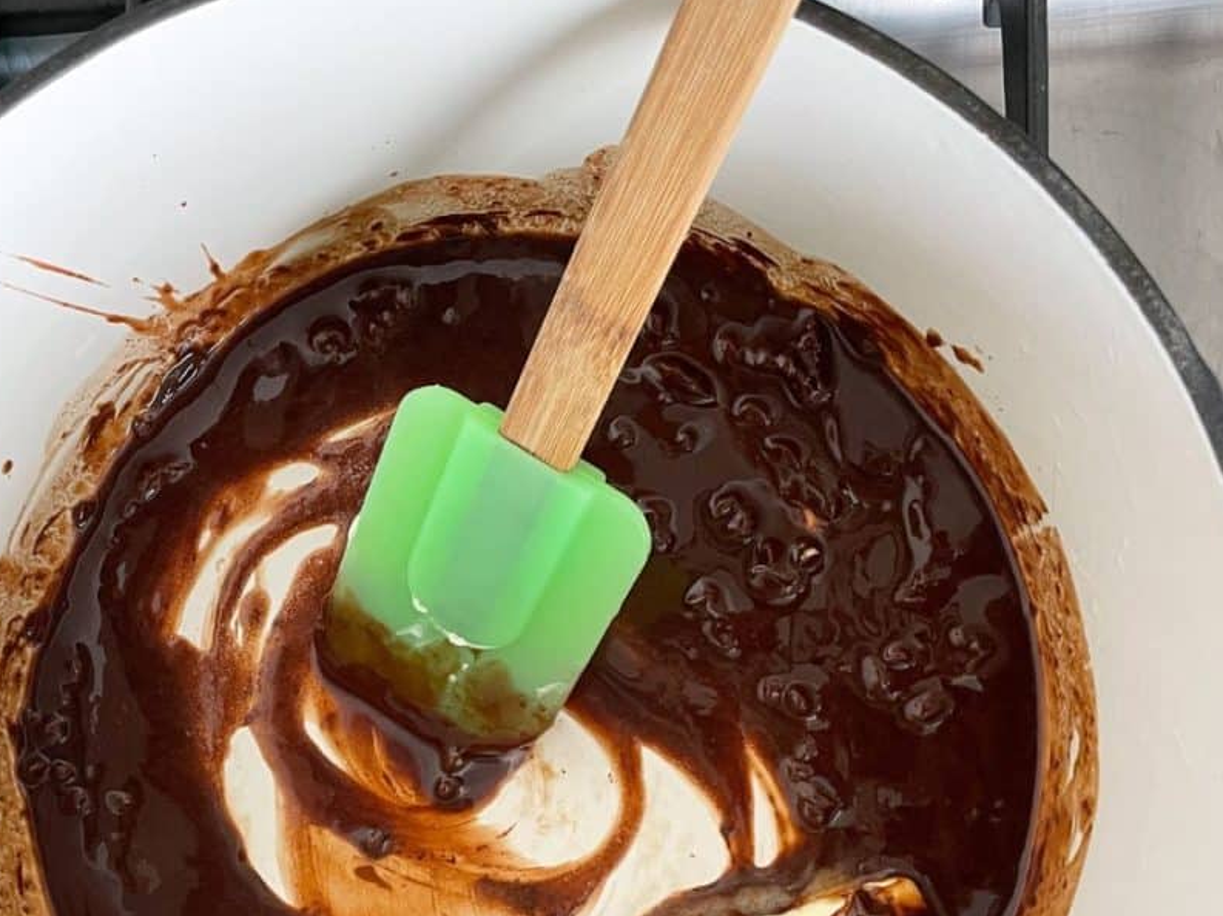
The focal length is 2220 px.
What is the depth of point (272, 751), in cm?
51.3
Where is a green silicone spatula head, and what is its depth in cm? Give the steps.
Position in the image: (480, 571)
Opposite edges: (468, 400), (494, 742)
Apparent span = √((494 − 468)² + (742 − 400)²) = 343 px
True span ≈ 7.1 cm
Distance from the camera = focal length × true span ÷ apparent span = 2220 × 7.1 ÷ 343 = 46.0 cm
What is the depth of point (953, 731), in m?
0.492
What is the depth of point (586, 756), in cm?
50.9
